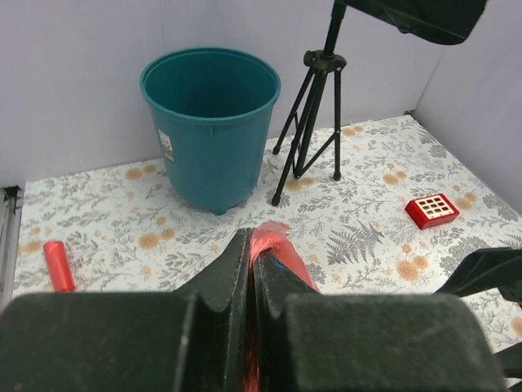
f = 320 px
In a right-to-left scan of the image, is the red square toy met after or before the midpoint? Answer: before
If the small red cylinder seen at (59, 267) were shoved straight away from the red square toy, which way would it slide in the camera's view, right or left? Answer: left
